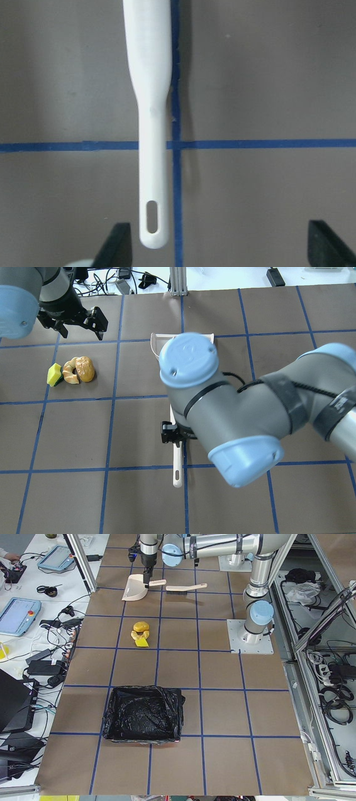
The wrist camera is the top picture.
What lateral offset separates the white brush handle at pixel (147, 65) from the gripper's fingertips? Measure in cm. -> left by 5.4
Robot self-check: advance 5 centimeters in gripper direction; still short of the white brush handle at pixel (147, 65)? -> Yes.
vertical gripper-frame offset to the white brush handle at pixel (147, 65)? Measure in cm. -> up by 9.9
